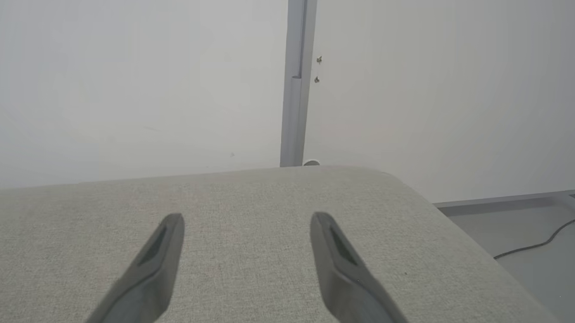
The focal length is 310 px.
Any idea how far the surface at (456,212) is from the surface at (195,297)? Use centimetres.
98.8 cm
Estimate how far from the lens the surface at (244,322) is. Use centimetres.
23.3 cm
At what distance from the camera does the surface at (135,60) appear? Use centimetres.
50.2 cm
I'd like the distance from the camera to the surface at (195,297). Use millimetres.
246 mm
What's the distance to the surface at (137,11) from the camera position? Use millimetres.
471 mm
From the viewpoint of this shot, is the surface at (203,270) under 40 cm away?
yes
